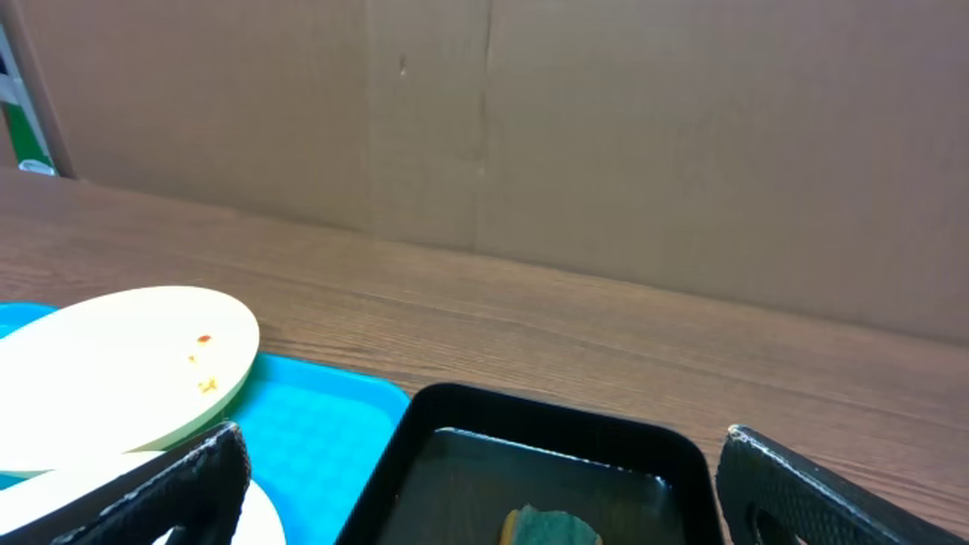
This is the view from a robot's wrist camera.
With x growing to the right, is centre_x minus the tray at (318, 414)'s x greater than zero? Yes.
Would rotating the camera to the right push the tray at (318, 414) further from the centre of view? Yes.
